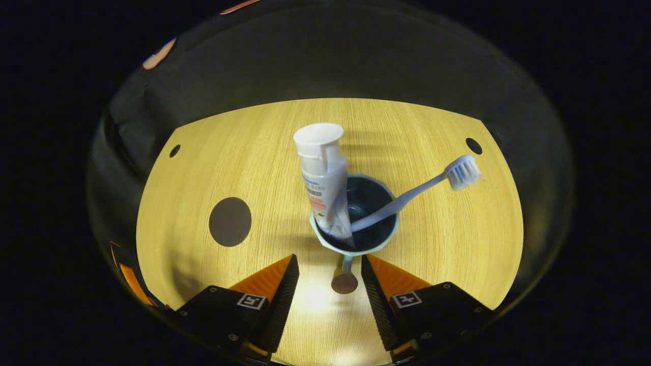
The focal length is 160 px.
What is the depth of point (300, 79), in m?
0.27
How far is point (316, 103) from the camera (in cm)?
33.8
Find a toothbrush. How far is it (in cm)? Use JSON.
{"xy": [462, 172], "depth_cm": 7.2}
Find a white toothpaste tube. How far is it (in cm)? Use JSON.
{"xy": [324, 161], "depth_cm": 8.7}
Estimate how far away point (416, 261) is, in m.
0.18
